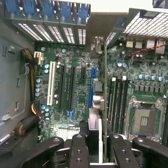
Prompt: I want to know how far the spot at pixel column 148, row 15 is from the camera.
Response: 14 cm

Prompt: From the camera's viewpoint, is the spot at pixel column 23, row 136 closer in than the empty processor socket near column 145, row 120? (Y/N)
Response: Y

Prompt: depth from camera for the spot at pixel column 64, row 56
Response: 28 cm

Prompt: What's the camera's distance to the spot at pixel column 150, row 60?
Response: 28 cm

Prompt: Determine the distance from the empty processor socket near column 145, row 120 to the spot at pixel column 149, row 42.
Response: 16 cm

